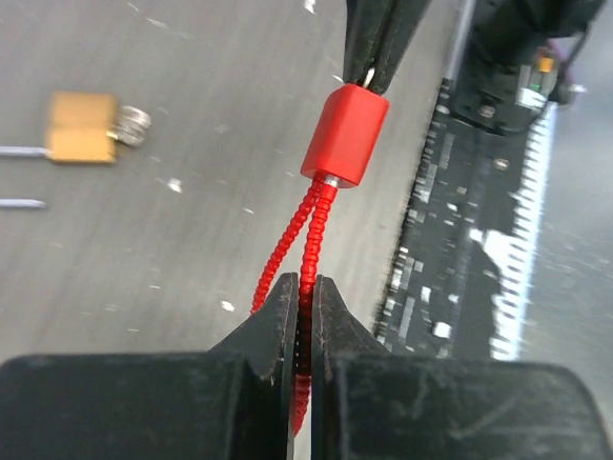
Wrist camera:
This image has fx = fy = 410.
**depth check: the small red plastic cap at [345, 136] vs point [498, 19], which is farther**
Point [498, 19].

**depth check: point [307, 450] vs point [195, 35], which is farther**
Point [195, 35].

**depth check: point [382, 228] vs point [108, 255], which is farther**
Point [382, 228].

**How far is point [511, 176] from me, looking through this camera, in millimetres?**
407 millimetres.

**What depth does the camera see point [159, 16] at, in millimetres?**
358 millimetres.

